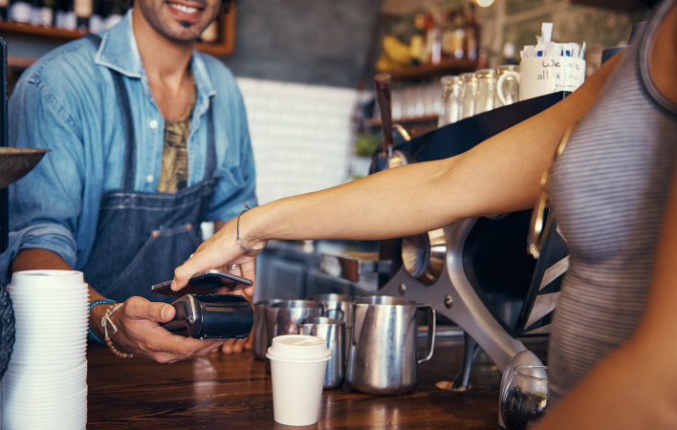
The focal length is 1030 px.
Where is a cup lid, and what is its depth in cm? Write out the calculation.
Location: (48, 278)
Edges: (11, 278), (83, 278)
Size in the image = 83 - 11 = 72 px
Real size ≈ 8.0 cm
Distance from the camera = focal length · real size / size in the image = 1030 · 8.0 / 72 = 114.4 cm
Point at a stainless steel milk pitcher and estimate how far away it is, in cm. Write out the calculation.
Location: (386, 345)
Edges: (377, 394), (396, 297)
Size in the image = √((396 - 377)² + (394 - 297)²) = 99 px
Real size ≈ 13.9 cm
Distance from the camera = focal length · real size / size in the image = 1030 · 13.9 / 99 = 144.6 cm
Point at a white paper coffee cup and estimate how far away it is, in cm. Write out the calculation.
Location: (297, 377)
Edges: (295, 424), (299, 334)
Size in the image = √((299 - 295)² + (424 - 334)²) = 90 px
Real size ≈ 11.5 cm
Distance from the camera = focal length · real size / size in the image = 1030 · 11.5 / 90 = 131.6 cm
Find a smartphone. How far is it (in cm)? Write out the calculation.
Location: (202, 284)
Edges: (151, 290), (250, 279)
Size in the image = √((250 - 151)² + (290 - 279)²) = 100 px
Real size ≈ 13.4 cm
Distance from the camera = focal length · real size / size in the image = 1030 · 13.4 / 100 = 138.0 cm
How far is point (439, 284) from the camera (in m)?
1.594
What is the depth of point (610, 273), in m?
0.997
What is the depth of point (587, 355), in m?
1.009
